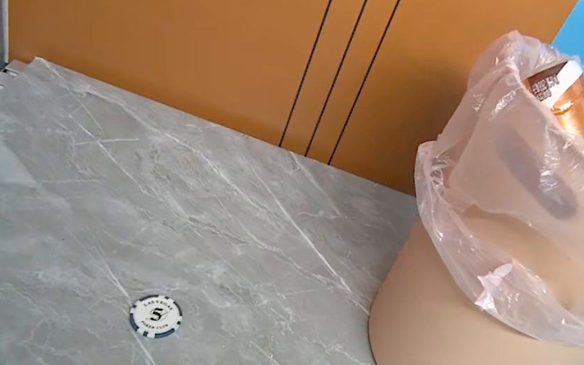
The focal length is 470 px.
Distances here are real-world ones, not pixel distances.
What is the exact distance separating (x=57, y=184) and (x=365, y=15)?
14.41 inches

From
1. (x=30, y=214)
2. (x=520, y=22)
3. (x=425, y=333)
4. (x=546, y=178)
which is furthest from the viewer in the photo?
(x=520, y=22)

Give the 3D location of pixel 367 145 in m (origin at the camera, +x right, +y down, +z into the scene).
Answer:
(0.113, -0.049, 0.677)

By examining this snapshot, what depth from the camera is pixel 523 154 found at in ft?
0.895

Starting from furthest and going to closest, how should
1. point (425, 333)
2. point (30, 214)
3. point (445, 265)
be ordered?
1. point (30, 214)
2. point (425, 333)
3. point (445, 265)

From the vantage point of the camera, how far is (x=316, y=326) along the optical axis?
0.468 metres

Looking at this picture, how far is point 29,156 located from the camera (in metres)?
0.528

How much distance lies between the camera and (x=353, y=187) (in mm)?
662

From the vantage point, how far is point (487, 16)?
22.01 inches

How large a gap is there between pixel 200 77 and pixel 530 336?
494mm

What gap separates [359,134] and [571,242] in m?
0.445

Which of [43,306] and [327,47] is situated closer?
[43,306]

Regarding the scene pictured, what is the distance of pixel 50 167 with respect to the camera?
0.524m

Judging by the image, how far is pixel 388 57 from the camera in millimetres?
604

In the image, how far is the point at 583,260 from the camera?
0.234 meters

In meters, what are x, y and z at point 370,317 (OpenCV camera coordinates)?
(0.084, 0.133, 0.484)

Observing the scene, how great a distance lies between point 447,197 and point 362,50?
0.308 m

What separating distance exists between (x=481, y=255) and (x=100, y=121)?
0.452 meters

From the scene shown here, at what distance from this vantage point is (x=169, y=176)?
1.853ft

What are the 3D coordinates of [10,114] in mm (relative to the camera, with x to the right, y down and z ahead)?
(-269, -59, 561)

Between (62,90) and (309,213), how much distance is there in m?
0.299

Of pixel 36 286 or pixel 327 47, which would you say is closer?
pixel 36 286
